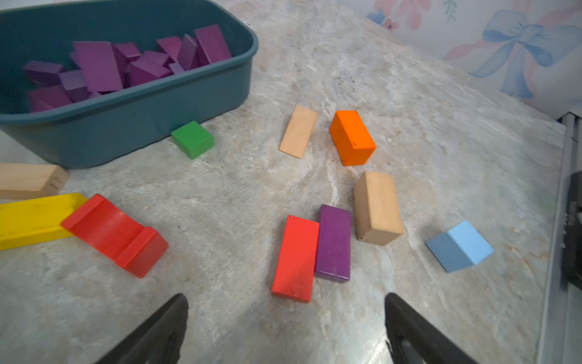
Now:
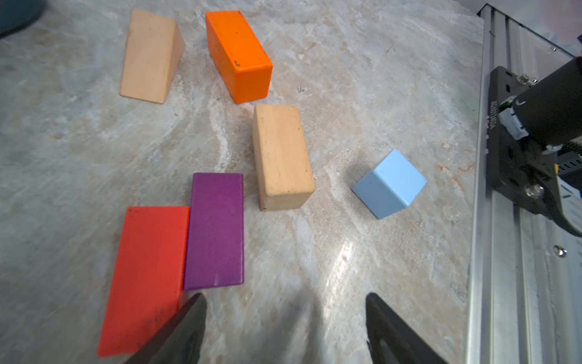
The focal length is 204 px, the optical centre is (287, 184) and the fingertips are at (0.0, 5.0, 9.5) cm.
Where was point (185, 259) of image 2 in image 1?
[316, 253]
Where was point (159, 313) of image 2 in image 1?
[303, 279]
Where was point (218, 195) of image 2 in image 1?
[336, 221]
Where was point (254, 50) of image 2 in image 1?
[365, 136]
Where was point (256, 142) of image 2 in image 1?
[361, 194]
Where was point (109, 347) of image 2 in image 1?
[278, 288]
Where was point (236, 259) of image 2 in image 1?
[346, 263]
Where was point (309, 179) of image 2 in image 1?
[399, 225]
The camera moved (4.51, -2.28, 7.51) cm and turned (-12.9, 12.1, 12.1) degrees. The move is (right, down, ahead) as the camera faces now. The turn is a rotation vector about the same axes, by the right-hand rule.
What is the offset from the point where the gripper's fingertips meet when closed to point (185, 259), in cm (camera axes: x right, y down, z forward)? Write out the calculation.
Match in image 1: (316, 253)
Lens distortion: small
Without the rotation = (316, 253) rotated by (12.9, -12.1, -12.1) degrees = (281, 202)
Parallax in x = 281 − 185 = 96 px
Pixels from centre = 281 − 287 = -6 px
Depth = (focal length × move right − pixels from centre × move ahead) / parallax = (204 × 4.51 − (-6) × 7.51) / 96 = (920.04 − (-45.06)) / 96 = 965.1 / 96 = 10.1 cm
Right of the camera ≈ -5.0 cm
Down from the camera ≈ 3.5 cm
From the fingertips = (right, down, depth) − fingertips = (-5.0, 3.5, 10.1) − (0.0, 5.0, 9.5) = (-5.0, -1.5, 0.6) cm
Is that point where the fingertips would close? no
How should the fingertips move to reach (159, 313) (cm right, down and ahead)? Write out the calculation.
Match in image 1: (303, 279)
Lens distortion: small
Without the rotation = (303, 279) rotated by (12.9, -12.1, -12.1) degrees = (274, 227)
Parallax in x = 274 − 159 = 115 px
Pixels from centre = 274 − 287 = -13 px
Depth = (focal length × move right − pixels from centre × move ahead) / parallax = (204 × 4.51 − (-13) × 7.51) / 115 = (920.04 − (-97.63)) / 115 = 1017.67 / 115 = 8.8 cm
Right of the camera ≈ -5.6 cm
Down from the camera ≈ 5.2 cm
From the fingertips = (right, down, depth) − fingertips = (-5.6, 5.2, 8.8) − (0.0, 5.0, 9.5) = (-5.6, 0.2, -0.7) cm
Is that point where the fingertips would close? no
